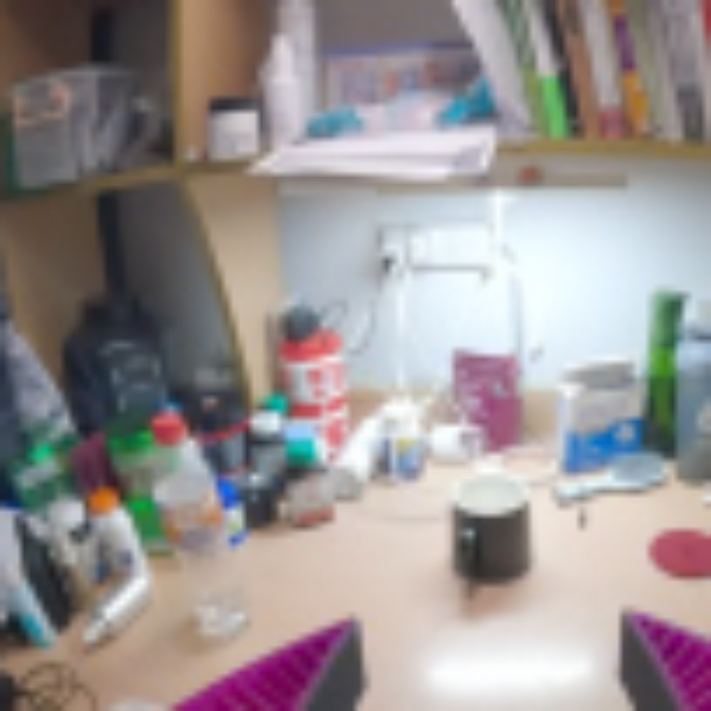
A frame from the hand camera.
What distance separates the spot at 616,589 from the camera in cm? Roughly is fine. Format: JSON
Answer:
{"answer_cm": 60}
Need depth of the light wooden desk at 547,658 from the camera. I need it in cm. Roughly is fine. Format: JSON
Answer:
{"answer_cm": 52}
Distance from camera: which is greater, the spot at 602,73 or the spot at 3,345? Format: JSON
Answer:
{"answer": "spot at 3,345"}
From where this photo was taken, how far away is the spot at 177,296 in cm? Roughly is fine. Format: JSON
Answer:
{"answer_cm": 117}
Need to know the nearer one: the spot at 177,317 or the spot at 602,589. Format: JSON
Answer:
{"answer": "spot at 602,589"}
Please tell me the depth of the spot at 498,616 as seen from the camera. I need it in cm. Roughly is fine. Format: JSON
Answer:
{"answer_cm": 59}
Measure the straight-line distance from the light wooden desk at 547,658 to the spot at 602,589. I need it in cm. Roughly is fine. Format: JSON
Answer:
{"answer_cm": 13}
